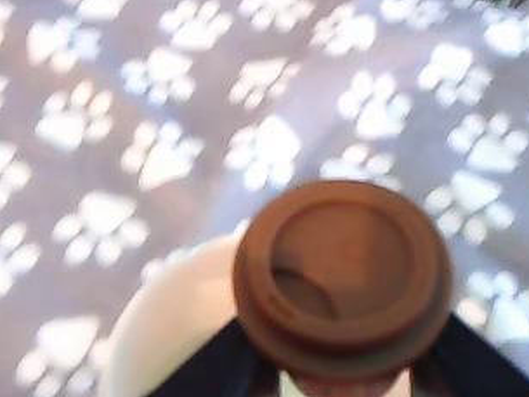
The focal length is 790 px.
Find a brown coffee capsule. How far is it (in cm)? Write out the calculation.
Pixel: (344, 273)
Endpoints: (268, 358), (415, 206)
Size in pixels = √((415 − 268)² + (358 − 206)²) = 211 px
Actual size ≈ 2.7 cm
Depth = focal length × actual size / size in pixels = 790 × 2.7 / 211 = 10.1 cm
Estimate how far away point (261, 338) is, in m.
0.097
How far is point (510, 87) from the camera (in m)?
0.359
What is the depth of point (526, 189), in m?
0.327
